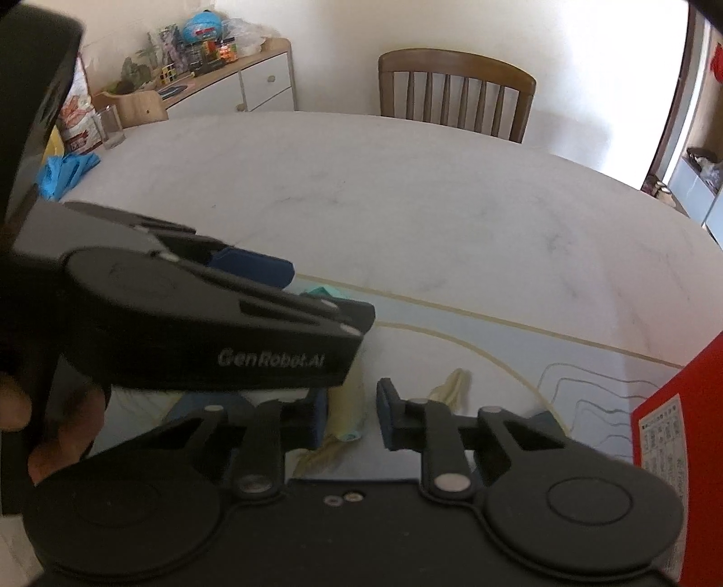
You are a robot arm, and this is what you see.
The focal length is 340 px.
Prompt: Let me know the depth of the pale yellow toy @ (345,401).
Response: 6.0 in.

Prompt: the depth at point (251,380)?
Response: 3.1 in.

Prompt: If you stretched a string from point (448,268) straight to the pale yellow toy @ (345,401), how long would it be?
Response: 4.9 in.

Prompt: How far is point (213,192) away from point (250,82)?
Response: 26.6 in.

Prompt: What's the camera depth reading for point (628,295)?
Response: 8.2 in.

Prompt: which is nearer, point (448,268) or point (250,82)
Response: Point (448,268).

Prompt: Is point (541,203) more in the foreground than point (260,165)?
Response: Yep.

